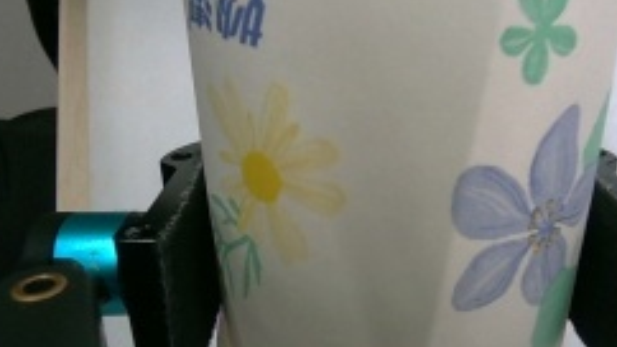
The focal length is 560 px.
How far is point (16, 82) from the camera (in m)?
1.045
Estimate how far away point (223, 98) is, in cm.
7.2
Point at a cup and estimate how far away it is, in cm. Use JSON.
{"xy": [404, 24], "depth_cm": 6.0}
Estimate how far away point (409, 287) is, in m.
0.073
